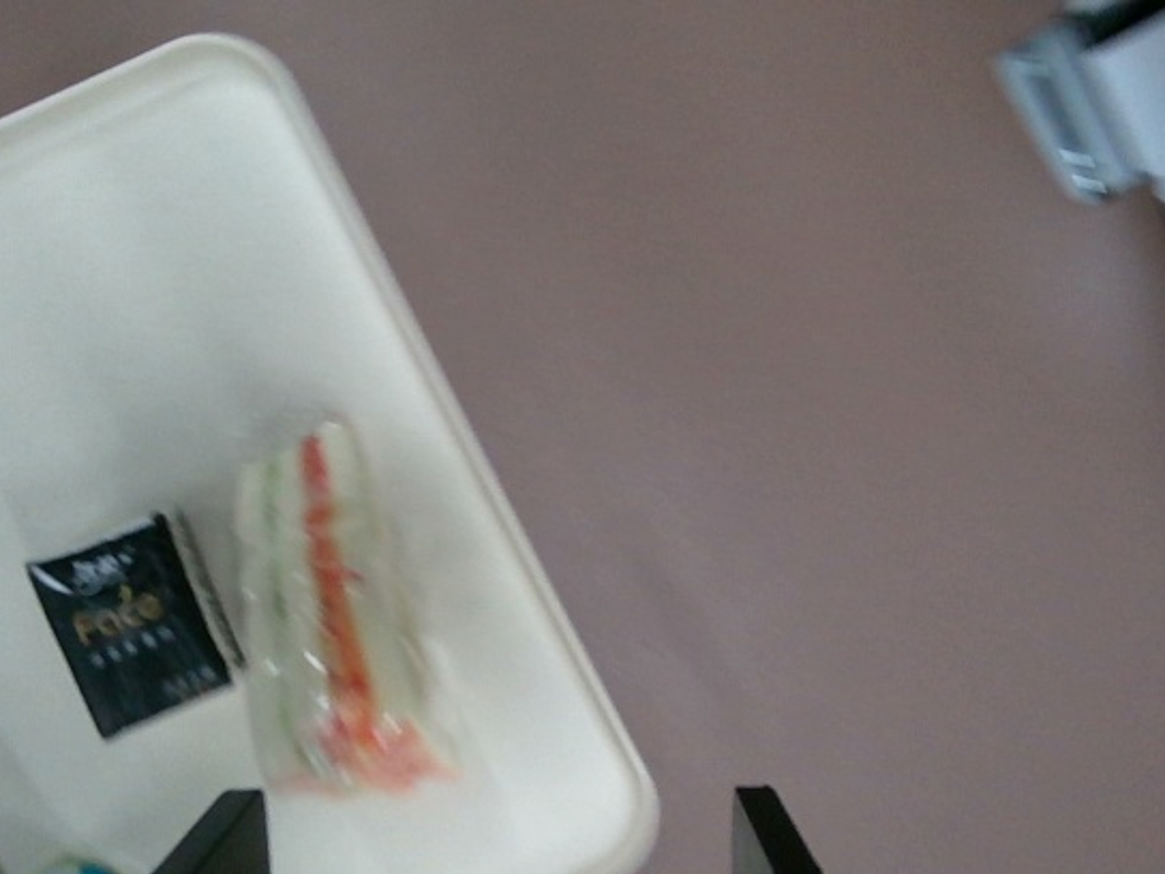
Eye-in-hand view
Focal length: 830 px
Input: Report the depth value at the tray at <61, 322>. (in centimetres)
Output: 32.9
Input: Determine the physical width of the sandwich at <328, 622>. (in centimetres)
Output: 6.3
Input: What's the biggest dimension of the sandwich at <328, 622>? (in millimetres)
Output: 132
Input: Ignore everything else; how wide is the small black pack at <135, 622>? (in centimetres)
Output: 5.1
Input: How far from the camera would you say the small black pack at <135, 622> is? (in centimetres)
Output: 30.7
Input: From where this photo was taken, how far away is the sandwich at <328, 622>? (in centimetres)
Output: 29.6
